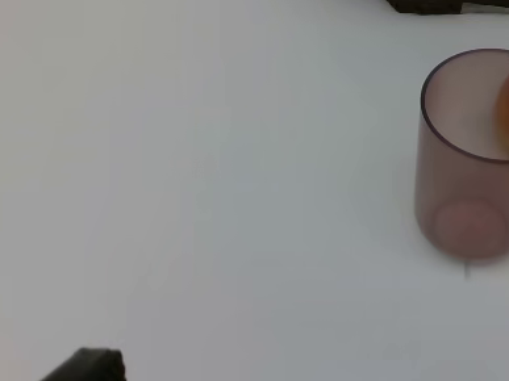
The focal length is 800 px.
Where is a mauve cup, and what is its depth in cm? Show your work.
Position in the image: (499, 114)
Endpoints: (488, 259), (502, 51)
Span in pixels = sqrt((502 - 488)**2 + (259 - 51)**2) = 208 px
Physical span ~ 10.6 cm
Distance = focal length * physical span / span in pixels = 800 * 10.6 / 208 = 40.8 cm
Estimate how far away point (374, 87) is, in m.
0.502
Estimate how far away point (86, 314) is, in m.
0.415
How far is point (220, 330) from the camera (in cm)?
40.9
